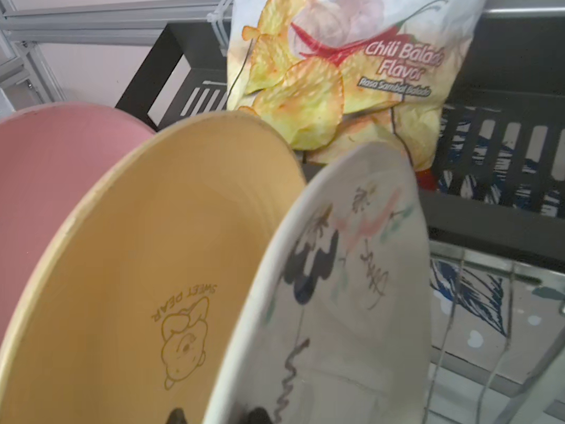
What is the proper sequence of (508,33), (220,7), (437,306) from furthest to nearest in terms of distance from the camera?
(437,306) → (220,7) → (508,33)

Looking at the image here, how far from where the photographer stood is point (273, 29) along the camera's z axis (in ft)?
0.825

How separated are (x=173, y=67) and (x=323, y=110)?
21.9 cm

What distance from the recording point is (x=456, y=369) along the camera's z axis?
52.4 cm

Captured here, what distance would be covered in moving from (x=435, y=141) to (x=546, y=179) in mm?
67

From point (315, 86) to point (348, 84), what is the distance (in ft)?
0.081

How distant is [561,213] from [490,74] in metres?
0.099

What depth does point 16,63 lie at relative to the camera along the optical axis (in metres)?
0.553

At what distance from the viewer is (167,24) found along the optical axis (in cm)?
35.4

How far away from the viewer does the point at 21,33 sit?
0.516 meters

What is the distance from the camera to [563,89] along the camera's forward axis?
26.9 cm

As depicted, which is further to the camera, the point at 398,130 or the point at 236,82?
the point at 236,82

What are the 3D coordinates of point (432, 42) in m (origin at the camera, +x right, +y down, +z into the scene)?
(0.079, -0.087, 0.217)

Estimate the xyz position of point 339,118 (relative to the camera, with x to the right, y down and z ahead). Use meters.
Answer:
(0.032, -0.053, 0.231)

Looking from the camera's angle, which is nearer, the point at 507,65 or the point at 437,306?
the point at 507,65

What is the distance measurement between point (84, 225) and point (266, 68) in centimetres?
21.8

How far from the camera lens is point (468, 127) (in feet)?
0.920

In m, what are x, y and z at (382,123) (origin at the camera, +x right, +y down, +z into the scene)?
(0.060, -0.052, 0.241)

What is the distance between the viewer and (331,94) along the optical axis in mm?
230

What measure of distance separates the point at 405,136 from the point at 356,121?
3.1 cm

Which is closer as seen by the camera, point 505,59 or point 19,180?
point 19,180

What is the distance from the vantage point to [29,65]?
569mm

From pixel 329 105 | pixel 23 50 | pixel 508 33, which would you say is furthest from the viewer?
pixel 23 50
